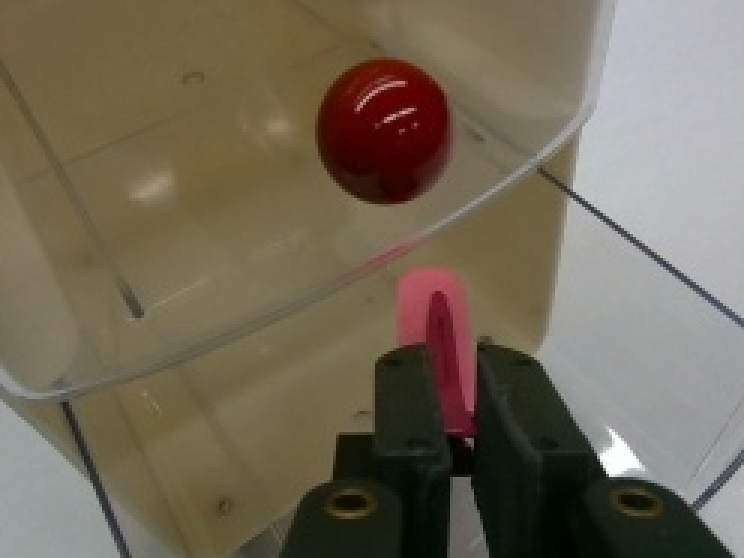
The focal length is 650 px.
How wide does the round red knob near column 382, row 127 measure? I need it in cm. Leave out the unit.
1.6
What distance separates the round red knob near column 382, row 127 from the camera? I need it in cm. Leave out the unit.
7.7
